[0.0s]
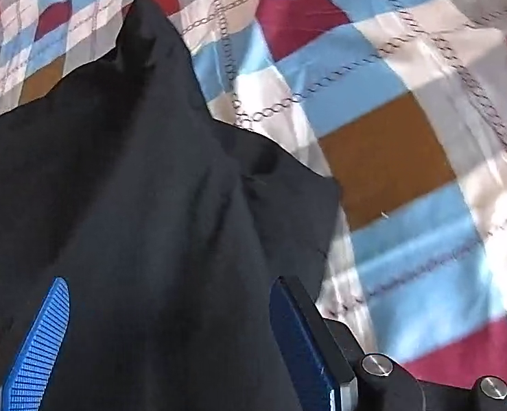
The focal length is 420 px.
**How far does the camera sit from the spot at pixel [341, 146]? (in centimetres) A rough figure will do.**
27

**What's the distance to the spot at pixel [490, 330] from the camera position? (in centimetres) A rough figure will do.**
18

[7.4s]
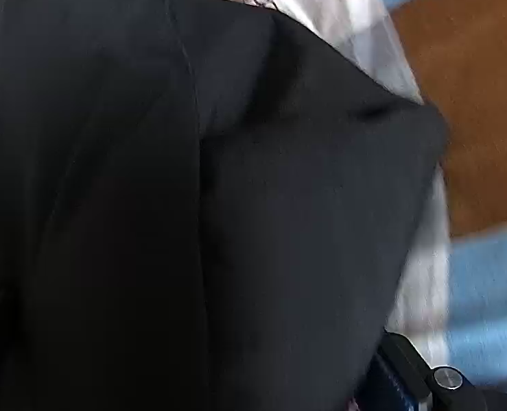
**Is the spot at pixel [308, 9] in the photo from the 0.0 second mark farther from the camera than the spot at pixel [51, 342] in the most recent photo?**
yes

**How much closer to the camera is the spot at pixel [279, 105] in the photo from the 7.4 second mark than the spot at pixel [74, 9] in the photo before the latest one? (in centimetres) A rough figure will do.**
38

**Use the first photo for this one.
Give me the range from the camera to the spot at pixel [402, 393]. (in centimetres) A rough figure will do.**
7

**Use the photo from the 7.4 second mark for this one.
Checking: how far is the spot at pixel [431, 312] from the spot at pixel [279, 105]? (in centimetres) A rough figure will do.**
7

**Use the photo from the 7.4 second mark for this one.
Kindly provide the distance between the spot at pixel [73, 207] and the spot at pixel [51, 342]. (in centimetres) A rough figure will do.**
3

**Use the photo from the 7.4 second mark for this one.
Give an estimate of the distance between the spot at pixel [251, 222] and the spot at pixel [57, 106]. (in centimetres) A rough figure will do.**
6

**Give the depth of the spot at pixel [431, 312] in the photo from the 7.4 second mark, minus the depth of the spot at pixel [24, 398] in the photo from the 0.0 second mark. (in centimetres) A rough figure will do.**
3

